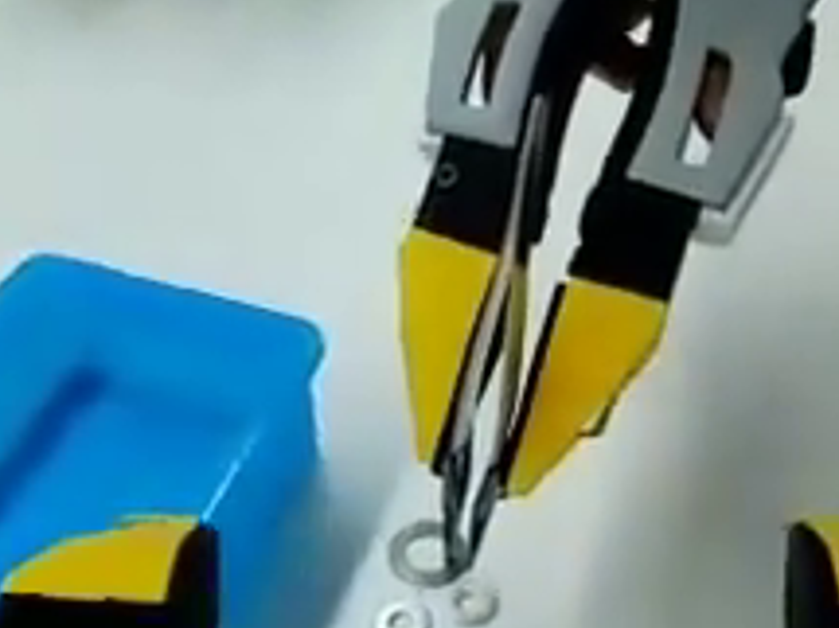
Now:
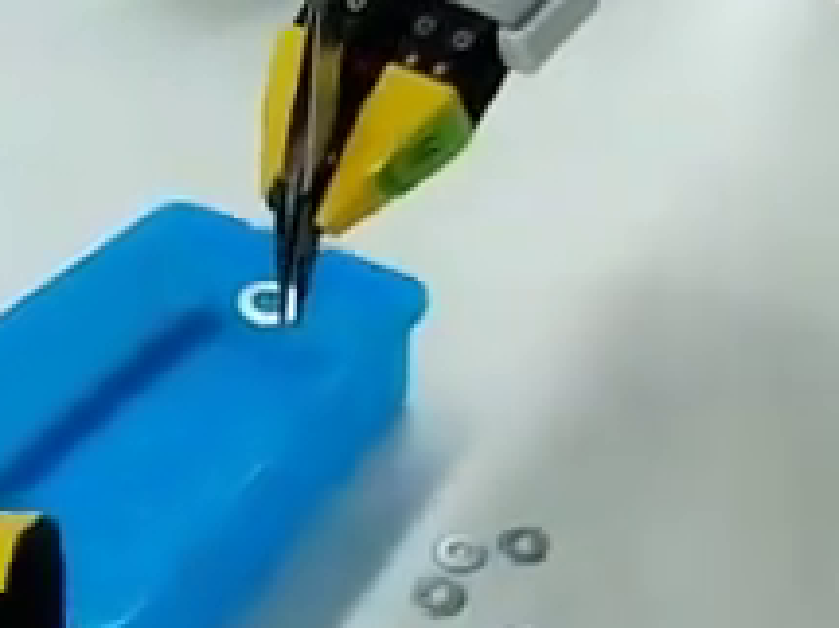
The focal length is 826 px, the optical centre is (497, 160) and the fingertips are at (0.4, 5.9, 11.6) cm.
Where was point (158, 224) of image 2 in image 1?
[26, 281]
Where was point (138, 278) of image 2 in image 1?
[13, 347]
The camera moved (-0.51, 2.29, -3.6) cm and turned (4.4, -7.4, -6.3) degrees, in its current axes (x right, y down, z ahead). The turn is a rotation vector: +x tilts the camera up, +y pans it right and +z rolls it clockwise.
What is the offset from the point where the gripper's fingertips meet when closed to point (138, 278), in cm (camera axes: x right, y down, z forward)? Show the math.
In image 1: (13, 347)
Lens distortion: too large to triangulate
Depth by eye ≈ 30.2 cm
Right of the camera ≈ -14.2 cm
Down from the camera ≈ 4.7 cm
From the fingertips = (right, down, depth) − fingertips = (-14.2, 4.7, 30.2) − (0.4, 5.9, 11.6) = (-14.6, -1.2, 18.6) cm
Would closing now pinch that exact spot? no
